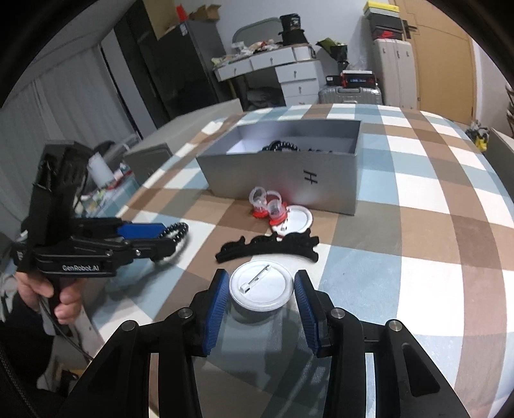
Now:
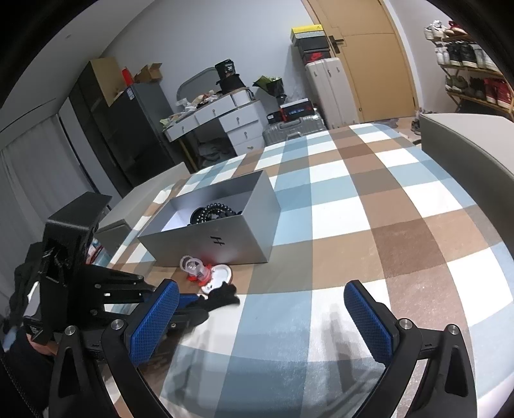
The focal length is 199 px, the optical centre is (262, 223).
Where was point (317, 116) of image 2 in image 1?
[377, 91]
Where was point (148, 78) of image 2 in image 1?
[204, 17]
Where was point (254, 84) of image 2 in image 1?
[317, 43]
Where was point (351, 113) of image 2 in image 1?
[411, 100]
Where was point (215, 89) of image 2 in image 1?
[276, 39]
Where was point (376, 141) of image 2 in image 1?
[447, 135]
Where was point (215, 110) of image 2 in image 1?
[273, 59]
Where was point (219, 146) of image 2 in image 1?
[269, 95]
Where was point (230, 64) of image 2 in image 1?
[296, 19]
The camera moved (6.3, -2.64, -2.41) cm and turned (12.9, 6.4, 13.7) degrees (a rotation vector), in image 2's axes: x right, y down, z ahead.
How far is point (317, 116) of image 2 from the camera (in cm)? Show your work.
In image 1: (377, 91)
Lens distortion: too large to triangulate
Depth by eye ≈ 125.1 cm
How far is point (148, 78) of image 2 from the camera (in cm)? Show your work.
In image 1: (204, 17)
Lens distortion: too large to triangulate
Depth by eye ≈ 153.6 cm
